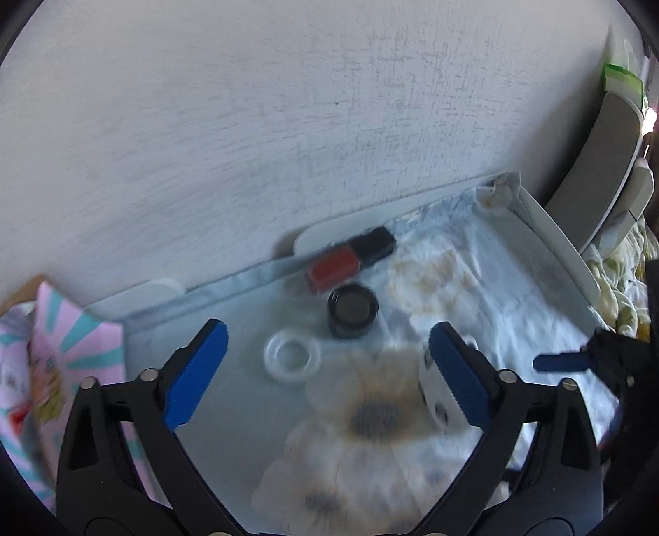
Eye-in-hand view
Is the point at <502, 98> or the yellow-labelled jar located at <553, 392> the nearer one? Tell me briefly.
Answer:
This photo doesn't show any yellow-labelled jar.
